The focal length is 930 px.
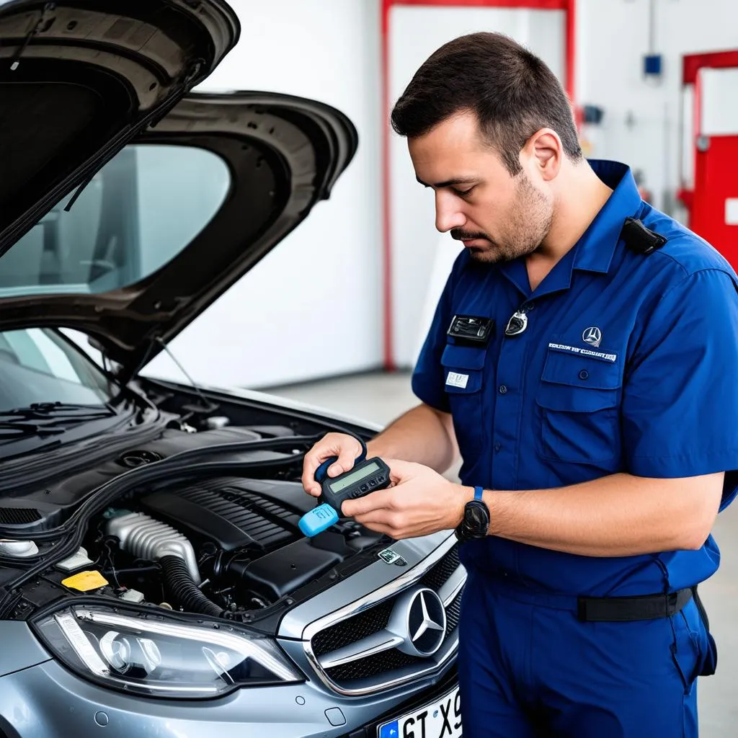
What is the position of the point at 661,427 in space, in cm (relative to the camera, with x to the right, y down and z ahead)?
(40, 8, 127)

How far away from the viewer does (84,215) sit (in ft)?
9.47

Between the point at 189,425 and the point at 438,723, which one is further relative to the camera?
the point at 189,425

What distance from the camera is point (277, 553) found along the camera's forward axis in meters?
2.00

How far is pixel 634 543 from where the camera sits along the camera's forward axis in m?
1.29

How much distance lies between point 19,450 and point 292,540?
2.28 feet

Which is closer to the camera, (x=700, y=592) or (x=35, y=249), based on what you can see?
(x=35, y=249)

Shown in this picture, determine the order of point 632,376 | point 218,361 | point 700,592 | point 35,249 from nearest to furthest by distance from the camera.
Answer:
point 632,376 < point 35,249 < point 700,592 < point 218,361

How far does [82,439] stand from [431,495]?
129 centimetres

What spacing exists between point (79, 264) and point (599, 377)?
168 cm

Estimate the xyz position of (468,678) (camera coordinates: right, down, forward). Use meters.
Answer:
(0.16, 0.51, 1.54)

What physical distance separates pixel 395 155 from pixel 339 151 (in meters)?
4.58

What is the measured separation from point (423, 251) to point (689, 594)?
19.1ft

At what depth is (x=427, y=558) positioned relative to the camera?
2059mm

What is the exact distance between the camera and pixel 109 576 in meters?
1.94

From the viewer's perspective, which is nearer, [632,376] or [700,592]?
[632,376]

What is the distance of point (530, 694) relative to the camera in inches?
57.4

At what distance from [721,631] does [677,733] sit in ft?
6.02

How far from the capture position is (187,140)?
92.8 inches

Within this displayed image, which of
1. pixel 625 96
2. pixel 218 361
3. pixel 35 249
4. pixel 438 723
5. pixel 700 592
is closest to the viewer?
pixel 438 723

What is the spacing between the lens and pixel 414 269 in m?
7.15

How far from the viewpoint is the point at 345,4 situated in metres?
6.54

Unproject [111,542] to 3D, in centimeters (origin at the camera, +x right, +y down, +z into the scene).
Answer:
(-57, 39, 207)
